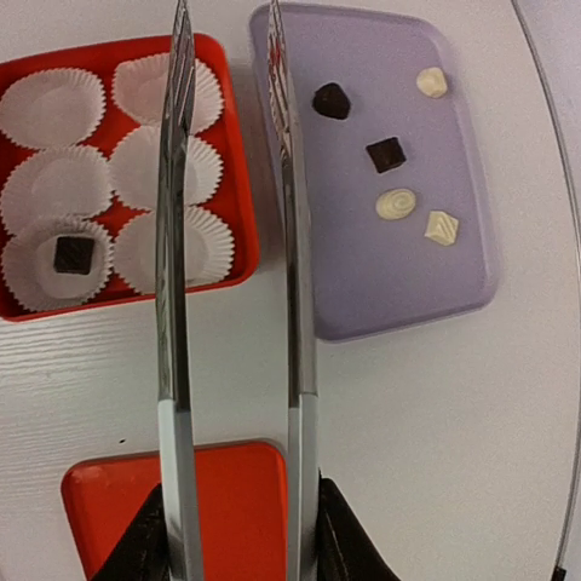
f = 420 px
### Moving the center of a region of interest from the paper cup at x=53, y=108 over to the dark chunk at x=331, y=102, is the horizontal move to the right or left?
right

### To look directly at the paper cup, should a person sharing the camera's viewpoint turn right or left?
left

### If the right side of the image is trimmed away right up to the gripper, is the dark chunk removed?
yes

